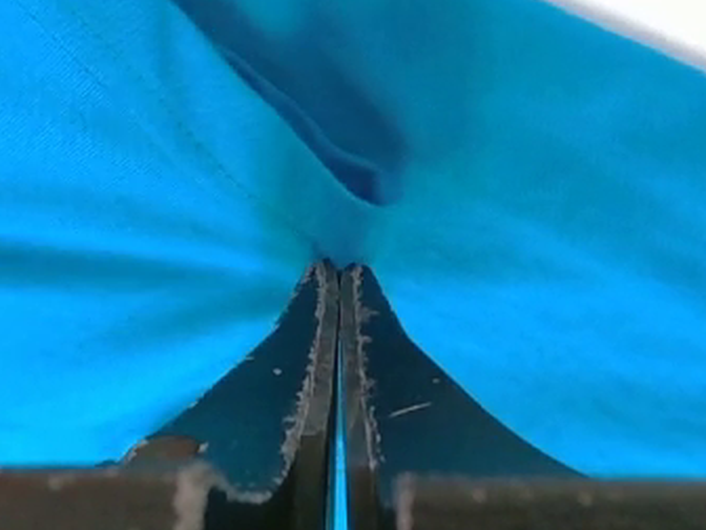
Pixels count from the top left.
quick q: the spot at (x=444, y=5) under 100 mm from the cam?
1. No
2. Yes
1
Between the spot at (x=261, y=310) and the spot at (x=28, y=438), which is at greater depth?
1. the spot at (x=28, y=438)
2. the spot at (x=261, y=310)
1
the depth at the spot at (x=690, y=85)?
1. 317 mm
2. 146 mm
2
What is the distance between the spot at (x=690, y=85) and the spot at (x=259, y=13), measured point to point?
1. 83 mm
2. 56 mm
1
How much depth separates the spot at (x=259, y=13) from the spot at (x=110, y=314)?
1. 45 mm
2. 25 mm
2
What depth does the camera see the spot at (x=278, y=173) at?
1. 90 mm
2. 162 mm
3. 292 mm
2
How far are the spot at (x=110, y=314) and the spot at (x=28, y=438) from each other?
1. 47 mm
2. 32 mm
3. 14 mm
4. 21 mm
1
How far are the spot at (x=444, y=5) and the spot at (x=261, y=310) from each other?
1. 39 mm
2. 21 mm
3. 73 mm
3
